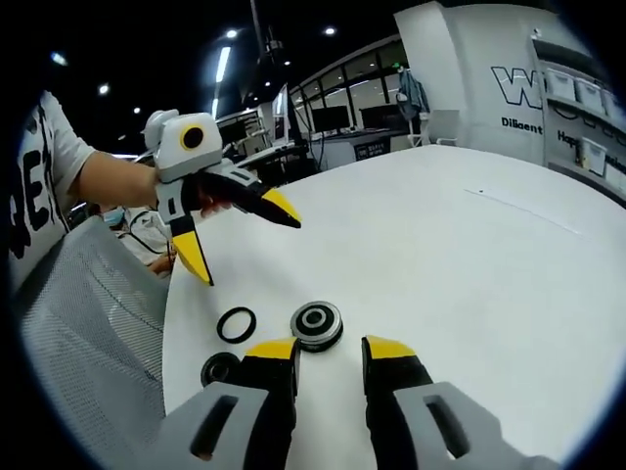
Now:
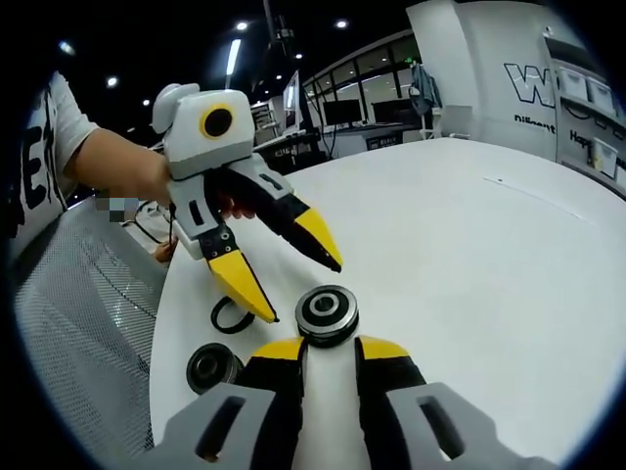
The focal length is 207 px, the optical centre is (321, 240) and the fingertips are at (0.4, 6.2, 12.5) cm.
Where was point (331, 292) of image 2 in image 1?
[319, 307]
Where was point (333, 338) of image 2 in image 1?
[322, 345]
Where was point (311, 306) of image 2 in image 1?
[303, 319]
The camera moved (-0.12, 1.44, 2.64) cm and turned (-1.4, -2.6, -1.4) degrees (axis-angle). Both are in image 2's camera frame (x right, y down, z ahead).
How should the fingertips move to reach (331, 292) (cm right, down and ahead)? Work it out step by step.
Match in image 1: (319, 307)
Lens distortion: small
Without the rotation = (319, 307) rotated by (1.4, 2.6, 1.4) degrees = (327, 302)
Disparity in y = 302 − 292 = 10 px
Pixels from centre = 302 − 240 = 62 px
Depth = (focal length × move down − pixels from centre × move ahead) ÷ disparity = (207 × 1.44 − 62 × 2.64) ÷ 10 = (298.08 − 163.68) ÷ 10 = 134.4 ÷ 10 = 13.4 cm
Right of the camera = (x − centre x) × depth ÷ focal length = (331 − 321) × 13.4 ÷ 207 = 0.6 cm
Down from the camera = (y − centre y) × depth ÷ focal length = (292 − 240) × 13.4 ÷ 207 = 3.4 cm
From the fingertips = (right, down, depth) − fingertips = (0.6, 3.4, 13.4) − (0.4, 6.2, 12.5) = (0.2, -2.8, 0.9) cm
If I closed now, would that point be between the fingertips? no
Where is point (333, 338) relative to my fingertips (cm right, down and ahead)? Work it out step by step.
Match in image 1: (322, 345)
Lens distortion: small
Without the rotation = (322, 345) rotated by (1.4, 2.6, 1.4) degrees = (329, 339)
Disparity in x = 329 − 333 = -4 px, too small to triangulate
Depth by eye ≈ 11.9 cm
Right of the camera ≈ 0.7 cm
Down from the camera ≈ 6.1 cm
From the fingertips = (right, down, depth) − fingertips = (0.7, 6.1, 11.9) − (0.4, 6.2, 12.5) = (0.3, -0.1, -0.6) cm
If I closed now, would that point be between the fingertips? yes
